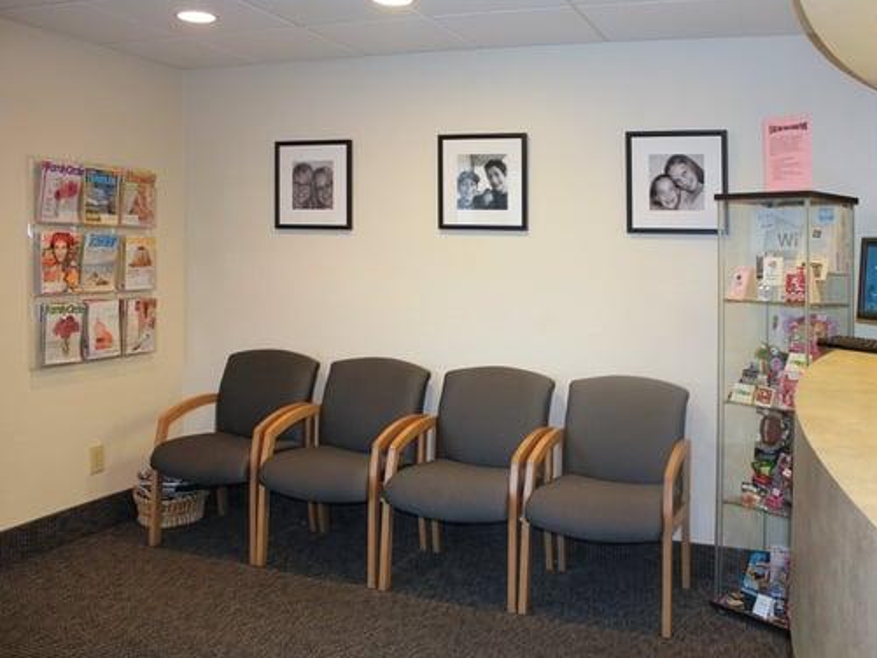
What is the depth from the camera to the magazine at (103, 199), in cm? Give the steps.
Opposite edges: (103, 168), (100, 224)
True size across the line of sight ≈ 27.9 cm
Size in the image = √((103 − 100)² + (224 − 168)²) = 56 px
Focal length ≈ 830 px
Depth = focal length × true size / size in the image = 830 × 27.9 / 56 = 413.5 cm
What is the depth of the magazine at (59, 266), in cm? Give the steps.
Opposite edges: (59, 230), (59, 294)
True size across the line of sight ≈ 30.0 cm
Size in the image = 294 − 230 = 64 px
Depth = focal length × true size / size in the image = 830 × 30.0 / 64 = 389.1 cm
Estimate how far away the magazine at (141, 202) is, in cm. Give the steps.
Opposite edges: (140, 170), (137, 227)
True size across the line of sight ≈ 29.6 cm
Size in the image = √((140 − 137)² + (227 − 170)²) = 57 px
Depth = focal length × true size / size in the image = 830 × 29.6 / 57 = 431.0 cm
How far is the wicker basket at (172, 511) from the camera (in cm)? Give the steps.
Opposite edges: (135, 507), (205, 511)
True size across the line of sight ≈ 35.4 cm
Size in the image = √((205 − 135)² + (511 − 507)²) = 70 px
Depth = focal length × true size / size in the image = 830 × 35.4 / 70 = 419.7 cm
